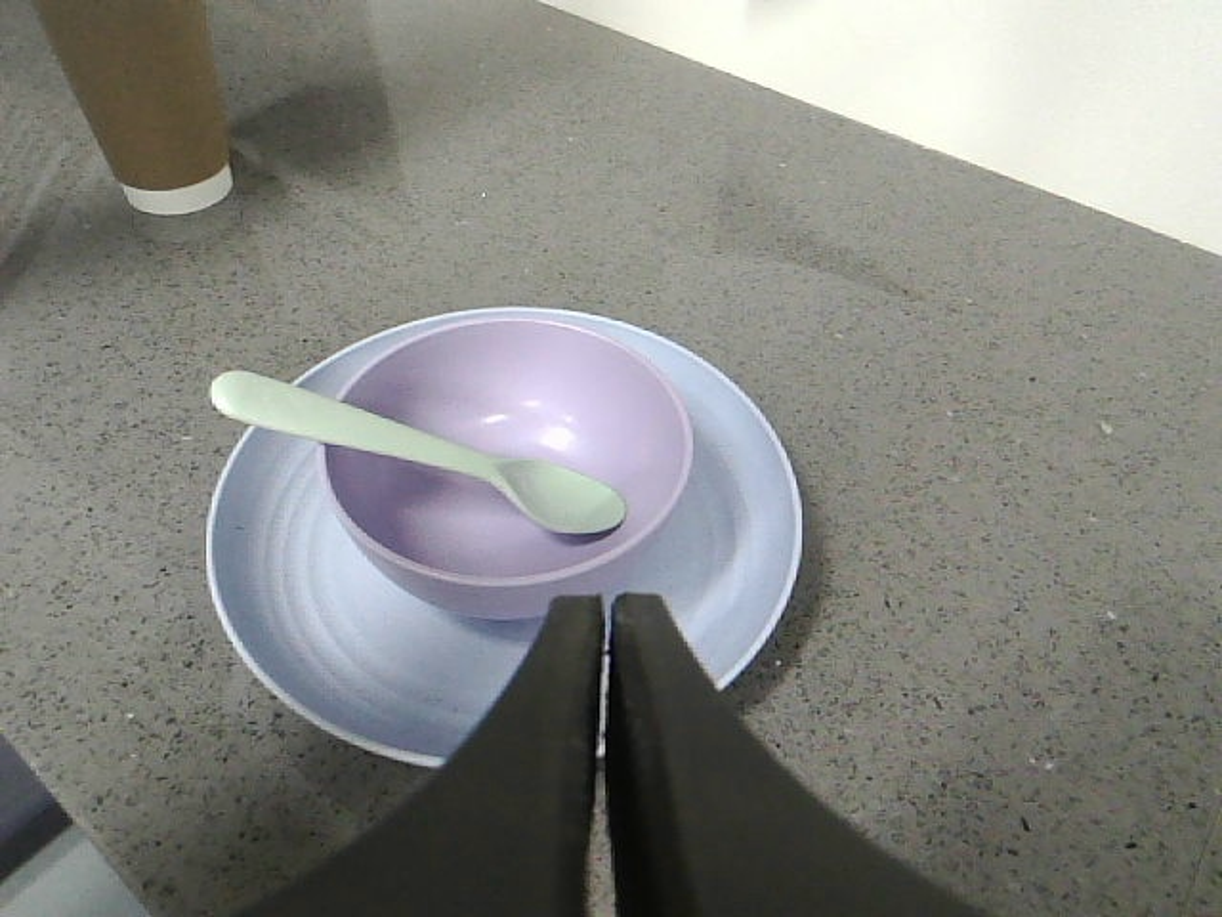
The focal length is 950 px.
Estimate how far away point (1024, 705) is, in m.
0.349
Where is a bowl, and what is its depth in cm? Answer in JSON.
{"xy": [506, 386], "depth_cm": 41.0}
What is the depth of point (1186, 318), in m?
0.518
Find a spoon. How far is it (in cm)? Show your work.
Pixel: (566, 501)
Edge pixels: (212, 383), (621, 519)
Apparent size = sqrt((621 - 212)**2 + (519 - 383)**2) = 431 px
True size ~ 15.8 cm
Distance = focal length * true size / apparent size = 950 * 15.8 / 431 = 34.8 cm
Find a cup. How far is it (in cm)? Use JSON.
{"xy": [138, 65], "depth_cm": 48.3}
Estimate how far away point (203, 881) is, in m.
0.298
